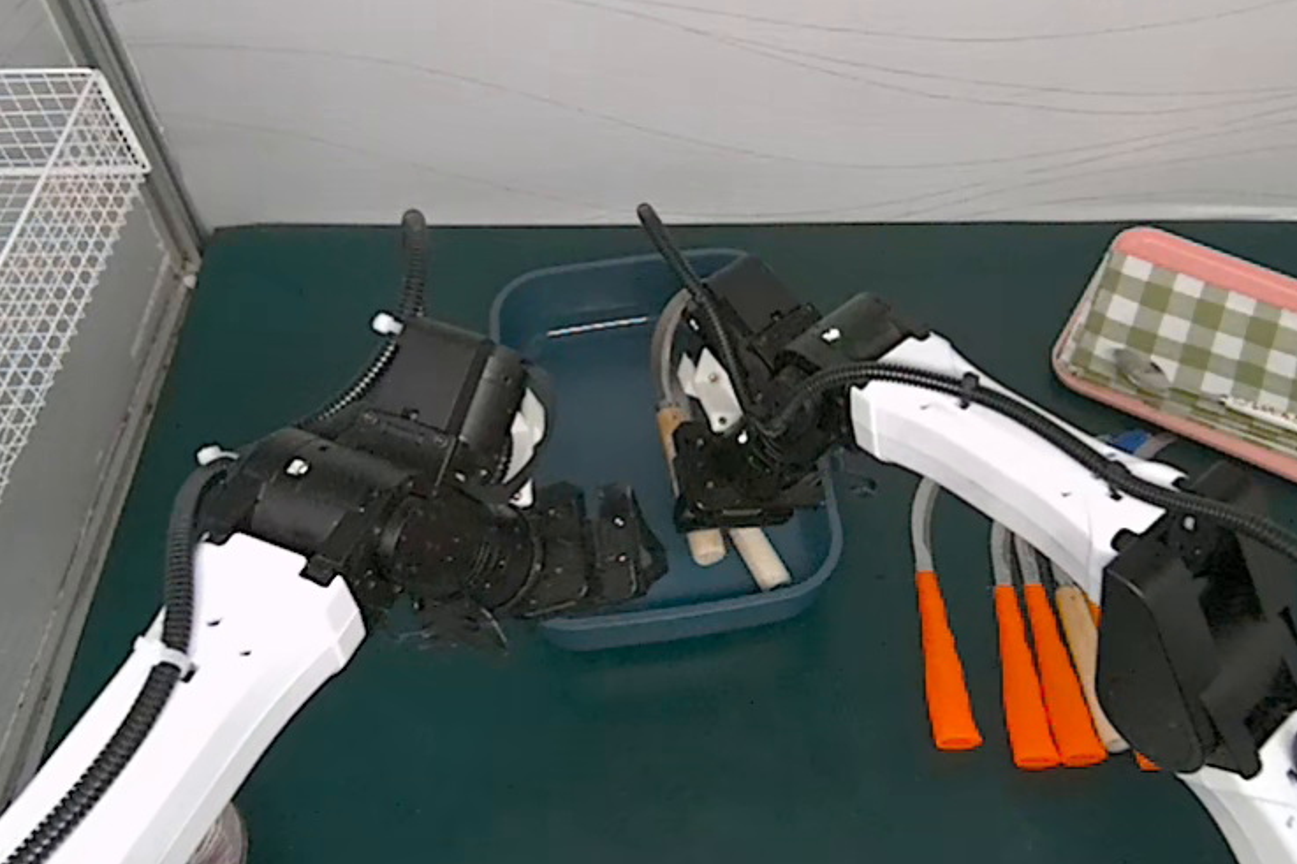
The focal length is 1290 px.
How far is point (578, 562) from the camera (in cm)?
67.7
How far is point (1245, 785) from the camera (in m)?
0.61
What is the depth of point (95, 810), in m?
0.43
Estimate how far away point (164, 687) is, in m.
0.46
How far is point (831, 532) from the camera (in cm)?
94.6
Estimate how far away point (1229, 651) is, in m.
0.61
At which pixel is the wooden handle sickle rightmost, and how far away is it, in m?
(762, 560), 0.993 m
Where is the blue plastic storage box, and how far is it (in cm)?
(583, 324), 113.5 cm
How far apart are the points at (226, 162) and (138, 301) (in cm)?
15.6
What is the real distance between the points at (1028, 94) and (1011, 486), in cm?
61.9
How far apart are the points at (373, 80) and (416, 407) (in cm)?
63.5
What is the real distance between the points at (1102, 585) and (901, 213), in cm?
72.2
